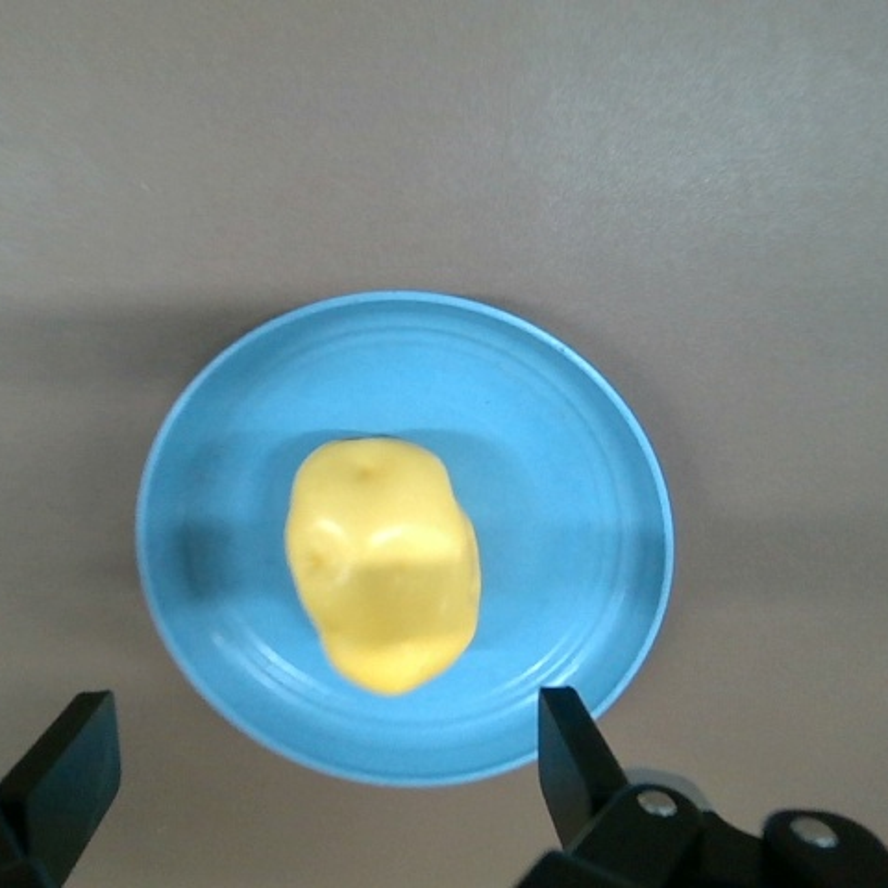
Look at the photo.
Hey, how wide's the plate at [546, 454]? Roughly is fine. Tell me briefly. The estimated width of the plate at [546, 454] is 8 inches.
